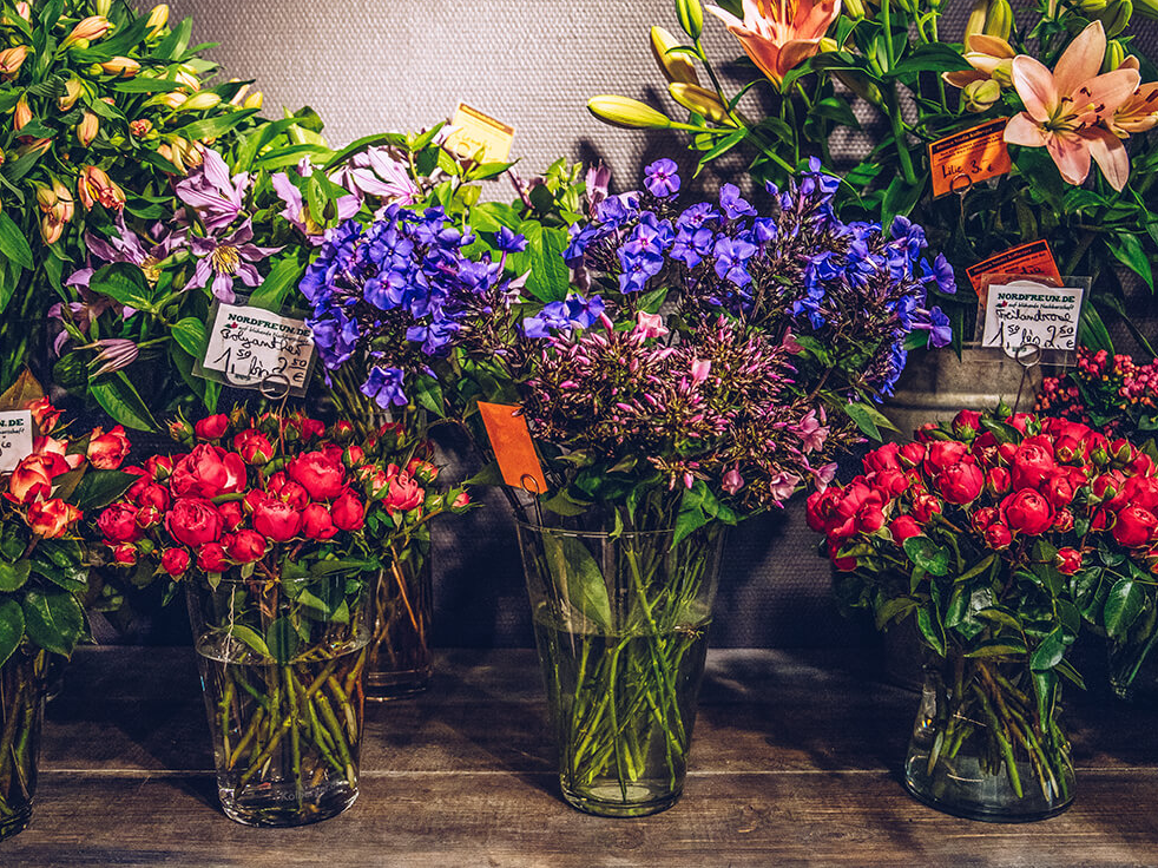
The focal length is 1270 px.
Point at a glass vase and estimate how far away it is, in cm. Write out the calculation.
Location: (620, 658)
Opposite edges: (617, 534), (626, 814)
Apparent size = √((626 - 617)² + (814 - 534)²) = 280 px
True size ≈ 27.4 cm
Distance = focal length × true size / apparent size = 1270 × 27.4 / 280 = 124.3 cm
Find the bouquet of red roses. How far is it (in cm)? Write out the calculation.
Location: (1004, 573)
Opposite edges: (939, 795), (1040, 421)
Apparent size = √((1040 - 939)² + (795 - 421)²) = 387 px
True size ≈ 36.6 cm
Distance = focal length × true size / apparent size = 1270 × 36.6 / 387 = 120.1 cm
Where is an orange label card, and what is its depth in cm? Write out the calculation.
Location: (1017, 265)
Opposite edges: (967, 275), (1053, 258)
Apparent size = √((1053 - 967)² + (275 - 258)²) = 88 px
True size ≈ 9.6 cm
Distance = focal length × true size / apparent size = 1270 × 9.6 / 88 = 138.5 cm
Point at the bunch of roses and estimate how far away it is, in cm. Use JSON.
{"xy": [1012, 495], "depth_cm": 116.5}
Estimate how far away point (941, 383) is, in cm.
150.6
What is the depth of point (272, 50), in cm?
170.2
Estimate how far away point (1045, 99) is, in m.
1.318
